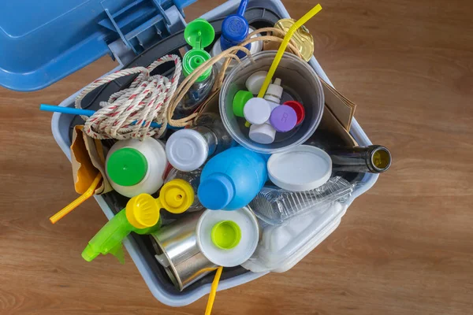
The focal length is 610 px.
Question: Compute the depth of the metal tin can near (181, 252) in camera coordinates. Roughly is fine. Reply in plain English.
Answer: It's 74 cm away.

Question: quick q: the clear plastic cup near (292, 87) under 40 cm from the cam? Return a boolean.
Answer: false

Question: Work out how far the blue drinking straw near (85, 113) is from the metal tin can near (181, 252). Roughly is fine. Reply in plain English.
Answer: Straight line: 20 cm.

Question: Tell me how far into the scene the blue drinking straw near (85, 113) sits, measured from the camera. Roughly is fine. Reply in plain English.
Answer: Looks like 69 cm.

